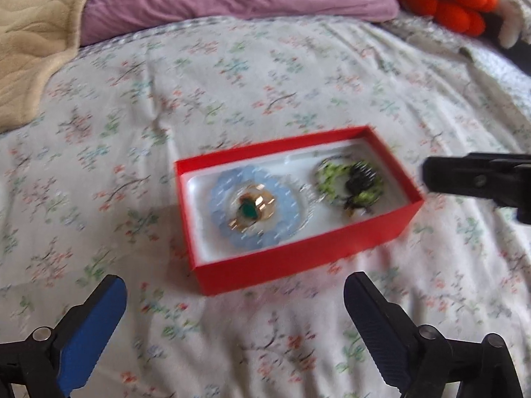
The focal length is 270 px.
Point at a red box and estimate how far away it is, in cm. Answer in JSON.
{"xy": [282, 260], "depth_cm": 17.4}
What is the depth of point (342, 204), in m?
0.200
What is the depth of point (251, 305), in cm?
19.0
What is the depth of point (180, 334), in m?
0.173
